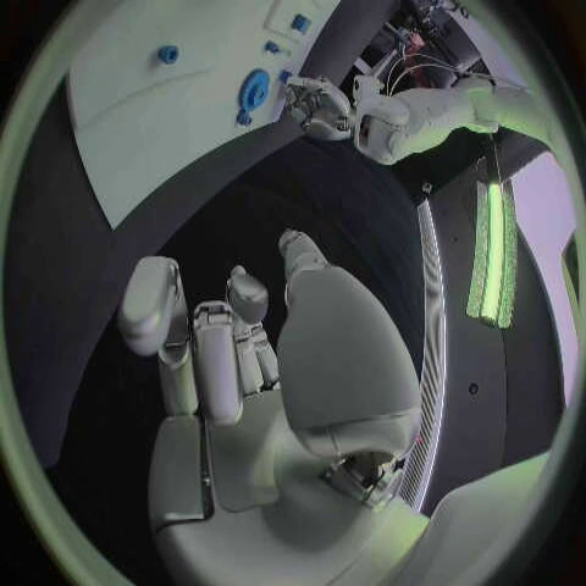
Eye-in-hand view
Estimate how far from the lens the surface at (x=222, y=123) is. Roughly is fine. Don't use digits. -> One hundred ninety-three millimetres
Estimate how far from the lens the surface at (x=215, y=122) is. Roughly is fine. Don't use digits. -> One hundred seventy-eight millimetres
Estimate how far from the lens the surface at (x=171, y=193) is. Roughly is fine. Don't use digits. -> Two hundred millimetres
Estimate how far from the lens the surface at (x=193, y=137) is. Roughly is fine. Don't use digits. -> One hundred sixty-three millimetres
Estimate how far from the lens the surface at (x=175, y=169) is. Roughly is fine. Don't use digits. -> One hundred seventy-three millimetres
